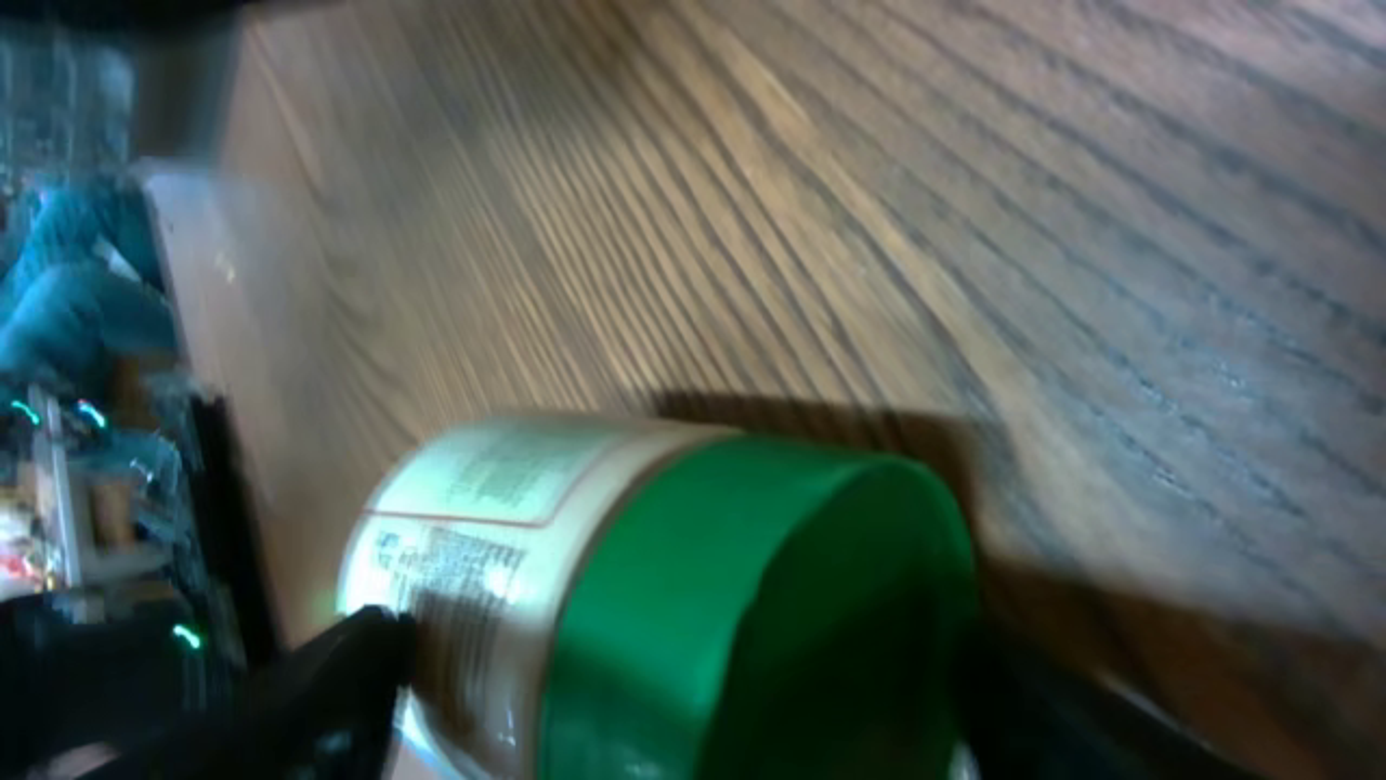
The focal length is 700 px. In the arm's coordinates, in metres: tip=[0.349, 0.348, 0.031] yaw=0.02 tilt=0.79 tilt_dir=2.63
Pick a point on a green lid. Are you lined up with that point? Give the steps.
Green lid: at (746, 596)
Going straight down, the gripper lands at: (685, 645)
Offset right in the image: about 0.018 m
Offset up in the image: about 0.014 m
Image right, in the arm's axes = (cos(yaw), sin(yaw)) = (cos(0.02), sin(0.02)) = (1.000, 0.020)
Image up, in the arm's axes = (-sin(yaw), cos(yaw)) = (-0.020, 1.000)
Move = offset right * image right + offset up * image up = 0.018 * (1.000, 0.020) + 0.014 * (-0.020, 1.000) = (0.018, 0.014) m
New position = tip + move = (0.349, 0.348) + (0.018, 0.014) = (0.367, 0.362) m
Length of the move = sqrt(0.018^2 + 0.014^2) = 0.023 m
Lined up (within 0.02 m)? 0.023 >= 0.02, so no
